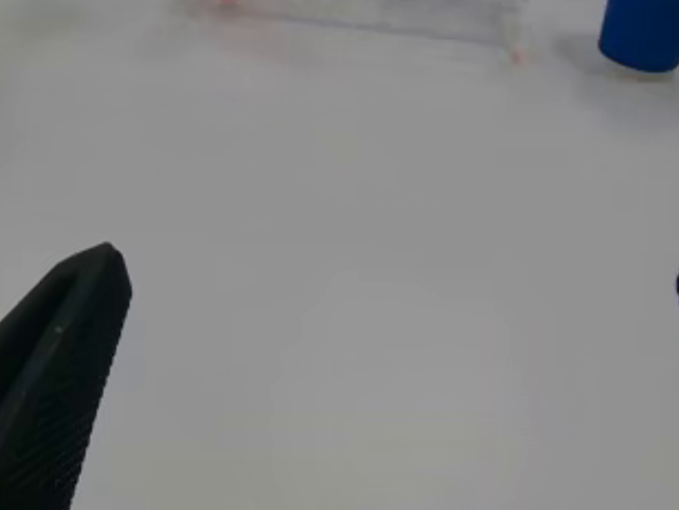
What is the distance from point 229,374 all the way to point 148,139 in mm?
172

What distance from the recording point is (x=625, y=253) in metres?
0.353

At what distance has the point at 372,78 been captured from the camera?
0.469 meters

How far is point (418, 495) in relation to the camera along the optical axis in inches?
9.49

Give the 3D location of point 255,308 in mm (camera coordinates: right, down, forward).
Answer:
(-35, 23, 303)

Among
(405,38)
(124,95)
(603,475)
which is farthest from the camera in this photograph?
(405,38)

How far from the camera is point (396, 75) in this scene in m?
0.472

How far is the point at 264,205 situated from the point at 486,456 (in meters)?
0.168

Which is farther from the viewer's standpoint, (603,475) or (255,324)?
(255,324)

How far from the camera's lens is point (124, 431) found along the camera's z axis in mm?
251

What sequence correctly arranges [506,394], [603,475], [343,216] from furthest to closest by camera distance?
[343,216], [506,394], [603,475]

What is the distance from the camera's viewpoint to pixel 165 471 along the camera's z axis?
240 mm

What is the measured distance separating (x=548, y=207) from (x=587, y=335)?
0.300ft

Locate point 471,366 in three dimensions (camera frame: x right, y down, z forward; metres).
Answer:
(0.054, 0.045, 0.289)

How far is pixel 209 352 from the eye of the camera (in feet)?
0.927

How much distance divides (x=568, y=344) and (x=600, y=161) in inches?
6.13

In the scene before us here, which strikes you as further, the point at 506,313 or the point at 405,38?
the point at 405,38

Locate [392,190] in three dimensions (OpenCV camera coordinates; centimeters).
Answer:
(2.8, -3.3, 37.7)

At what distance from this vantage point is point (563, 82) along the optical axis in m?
0.486

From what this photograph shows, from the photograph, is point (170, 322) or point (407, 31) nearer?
point (170, 322)

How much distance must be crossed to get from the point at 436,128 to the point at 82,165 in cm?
20.0

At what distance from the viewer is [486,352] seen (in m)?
0.295

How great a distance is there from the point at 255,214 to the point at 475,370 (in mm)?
134
